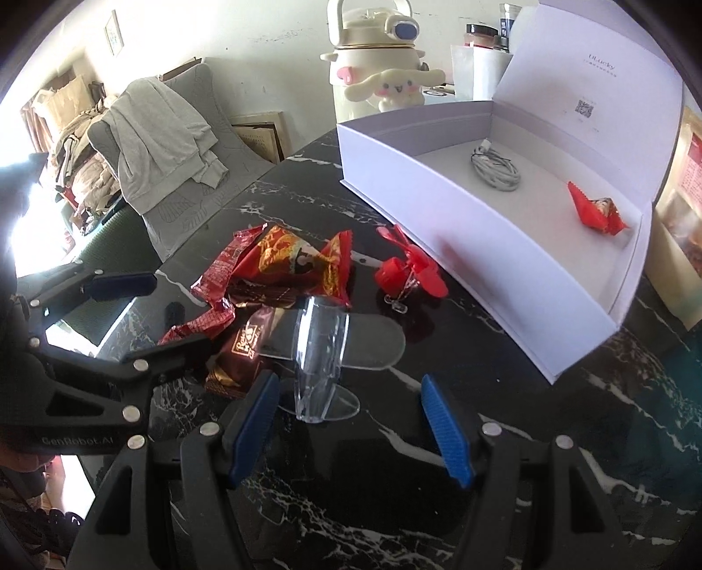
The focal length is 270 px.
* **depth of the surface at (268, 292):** 14 centimeters.
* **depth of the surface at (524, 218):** 18 centimeters.
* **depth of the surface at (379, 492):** 10 centimeters.
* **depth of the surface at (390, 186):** 17 centimeters.
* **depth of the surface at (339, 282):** 14 centimeters.
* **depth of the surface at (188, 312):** 17 centimeters.
